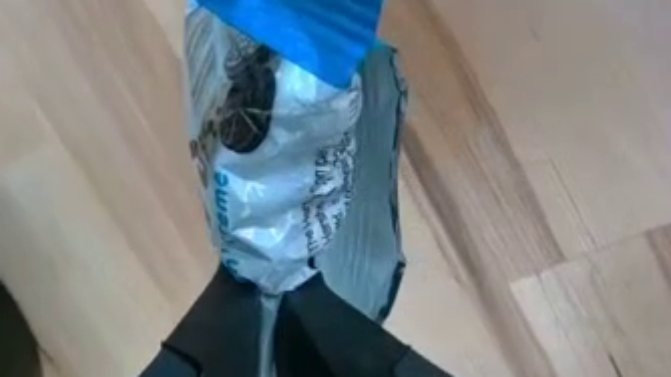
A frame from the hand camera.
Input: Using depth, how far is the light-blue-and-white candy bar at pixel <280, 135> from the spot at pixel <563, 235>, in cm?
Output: 10.4
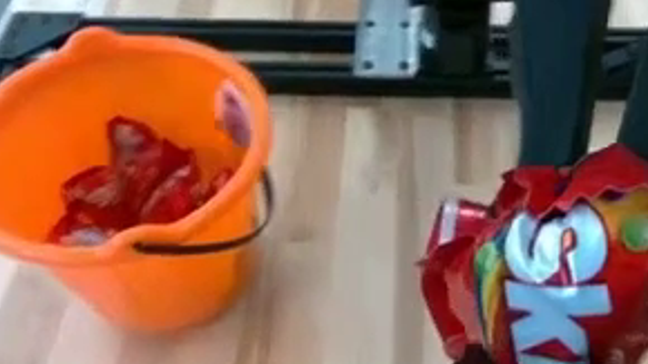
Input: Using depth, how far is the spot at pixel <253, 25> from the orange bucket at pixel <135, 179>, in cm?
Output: 22.4
